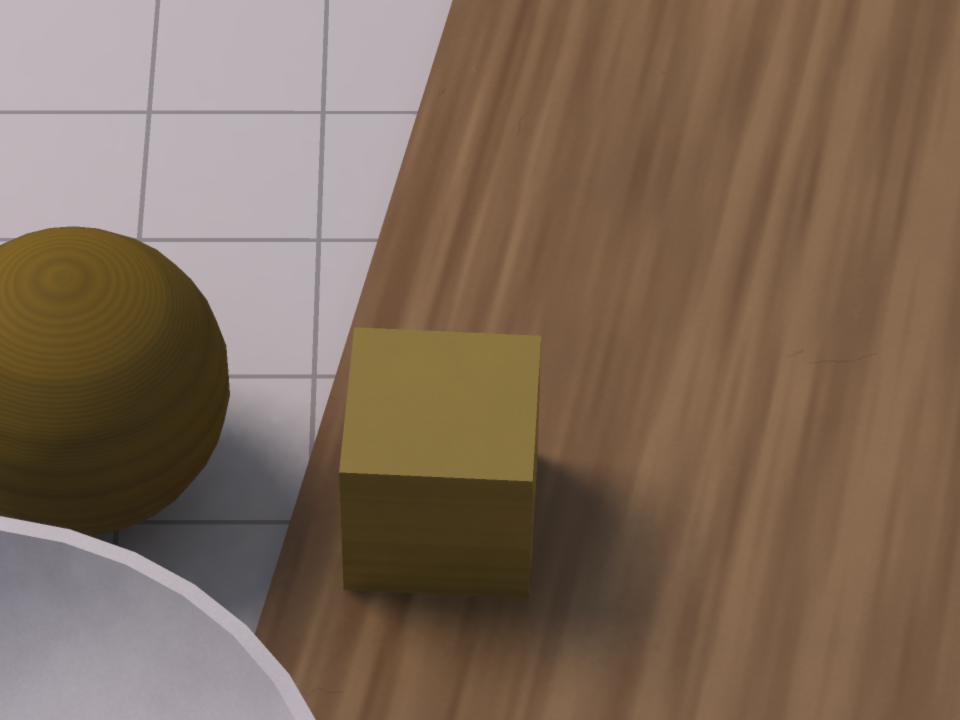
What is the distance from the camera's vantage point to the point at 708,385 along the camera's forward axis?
2.259 ft

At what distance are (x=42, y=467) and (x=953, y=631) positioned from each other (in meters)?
0.167

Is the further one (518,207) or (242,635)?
(518,207)

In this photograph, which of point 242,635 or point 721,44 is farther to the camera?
point 721,44

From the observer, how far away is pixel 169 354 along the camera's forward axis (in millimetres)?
634

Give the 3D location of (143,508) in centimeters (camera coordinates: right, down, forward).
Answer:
(-6.1, 2.7, 64.4)

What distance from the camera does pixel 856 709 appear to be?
0.639m

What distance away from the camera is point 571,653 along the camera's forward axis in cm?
64.7

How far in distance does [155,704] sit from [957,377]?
0.574ft

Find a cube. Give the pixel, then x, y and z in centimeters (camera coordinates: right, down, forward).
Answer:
(440,462), at (-0.7, 1.8, 63.2)

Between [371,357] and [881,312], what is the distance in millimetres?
112

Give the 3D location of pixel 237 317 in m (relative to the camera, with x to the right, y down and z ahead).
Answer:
(-0.048, -0.008, 0.702)

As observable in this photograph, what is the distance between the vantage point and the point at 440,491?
0.632 meters

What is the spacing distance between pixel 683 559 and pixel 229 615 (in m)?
0.098

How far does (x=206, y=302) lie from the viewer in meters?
0.652

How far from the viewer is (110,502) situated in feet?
2.091

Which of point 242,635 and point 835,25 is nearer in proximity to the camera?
point 242,635

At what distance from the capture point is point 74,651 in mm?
621
